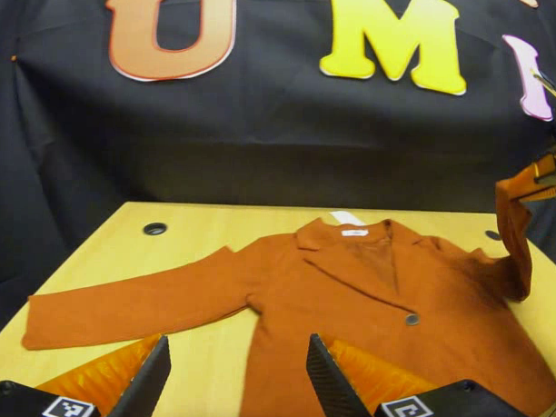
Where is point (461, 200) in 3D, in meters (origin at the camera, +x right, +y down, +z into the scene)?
(0.521, -0.033, 0.706)

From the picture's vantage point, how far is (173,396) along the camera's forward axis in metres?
0.23

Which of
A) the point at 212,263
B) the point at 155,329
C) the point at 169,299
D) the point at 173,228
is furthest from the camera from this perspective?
the point at 173,228

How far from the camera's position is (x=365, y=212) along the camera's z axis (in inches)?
28.57

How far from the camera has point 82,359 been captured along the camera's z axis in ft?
0.83

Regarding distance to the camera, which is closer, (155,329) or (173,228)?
(155,329)

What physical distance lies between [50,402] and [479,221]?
3.136 ft

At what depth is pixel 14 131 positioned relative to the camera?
465mm

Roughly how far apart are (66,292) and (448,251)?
28.44 inches

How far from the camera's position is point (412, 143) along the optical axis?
0.61 metres

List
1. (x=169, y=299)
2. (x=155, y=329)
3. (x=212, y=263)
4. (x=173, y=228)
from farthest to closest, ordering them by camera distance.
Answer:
(x=173, y=228), (x=212, y=263), (x=169, y=299), (x=155, y=329)

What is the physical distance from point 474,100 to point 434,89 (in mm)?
126

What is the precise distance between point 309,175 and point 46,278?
794mm

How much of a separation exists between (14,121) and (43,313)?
54.2cm

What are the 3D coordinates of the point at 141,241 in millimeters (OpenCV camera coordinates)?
(-282, 76, 550)

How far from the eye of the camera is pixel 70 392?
0.210 feet

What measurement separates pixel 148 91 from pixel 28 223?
0.50 m

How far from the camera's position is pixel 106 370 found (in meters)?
0.09

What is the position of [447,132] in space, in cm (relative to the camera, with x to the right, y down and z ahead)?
(40.6, -20.7, 58.6)

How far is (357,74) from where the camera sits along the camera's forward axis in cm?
53.8

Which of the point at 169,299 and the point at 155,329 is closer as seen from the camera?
the point at 155,329

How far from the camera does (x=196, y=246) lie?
0.54 m

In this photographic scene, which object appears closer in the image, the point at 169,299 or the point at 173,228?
the point at 169,299
